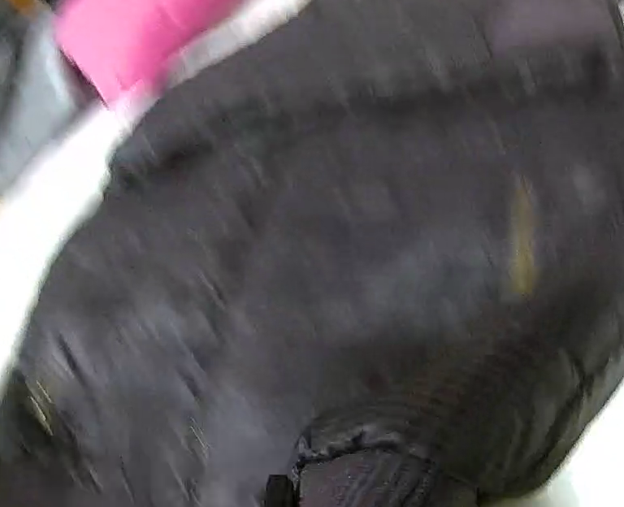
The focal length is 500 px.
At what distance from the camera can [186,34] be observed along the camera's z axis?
689 mm

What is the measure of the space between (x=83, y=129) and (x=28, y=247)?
0.865ft

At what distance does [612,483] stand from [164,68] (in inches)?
29.06

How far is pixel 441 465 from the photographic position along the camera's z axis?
97 millimetres

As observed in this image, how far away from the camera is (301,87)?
34.1 centimetres

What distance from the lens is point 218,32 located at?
676 millimetres

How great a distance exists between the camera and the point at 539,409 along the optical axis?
0.12 metres

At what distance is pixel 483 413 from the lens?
10.9cm

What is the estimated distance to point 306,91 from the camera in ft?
1.10

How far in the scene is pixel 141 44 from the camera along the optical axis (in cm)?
65.5

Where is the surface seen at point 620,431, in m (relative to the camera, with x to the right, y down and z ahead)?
(0.110, 0.057, 0.143)

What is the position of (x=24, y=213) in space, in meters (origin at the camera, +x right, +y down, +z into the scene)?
(-0.381, -0.071, 0.594)

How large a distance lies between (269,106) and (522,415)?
289 mm

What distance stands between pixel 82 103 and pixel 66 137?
10.5 centimetres

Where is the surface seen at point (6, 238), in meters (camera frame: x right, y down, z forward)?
(-0.399, -0.038, 0.574)

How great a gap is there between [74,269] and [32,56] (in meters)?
0.74

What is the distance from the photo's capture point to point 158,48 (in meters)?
0.67
